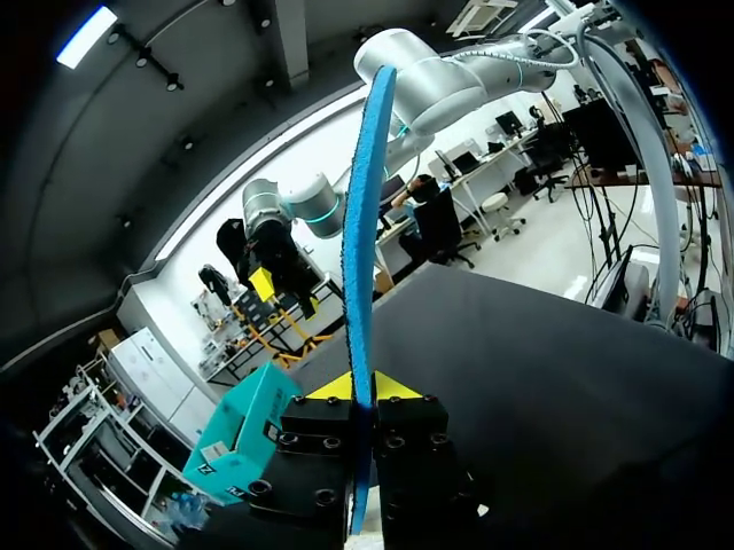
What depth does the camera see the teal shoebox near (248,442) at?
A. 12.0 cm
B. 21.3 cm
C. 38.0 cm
C.
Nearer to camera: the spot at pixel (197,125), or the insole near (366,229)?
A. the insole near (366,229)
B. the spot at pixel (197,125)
A.
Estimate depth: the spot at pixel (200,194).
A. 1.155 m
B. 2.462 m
B.
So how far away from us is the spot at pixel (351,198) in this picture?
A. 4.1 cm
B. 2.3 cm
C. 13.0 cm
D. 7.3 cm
D.
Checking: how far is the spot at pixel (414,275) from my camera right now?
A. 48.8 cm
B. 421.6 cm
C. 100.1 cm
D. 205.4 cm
C.
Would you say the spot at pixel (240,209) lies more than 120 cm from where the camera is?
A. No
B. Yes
B.
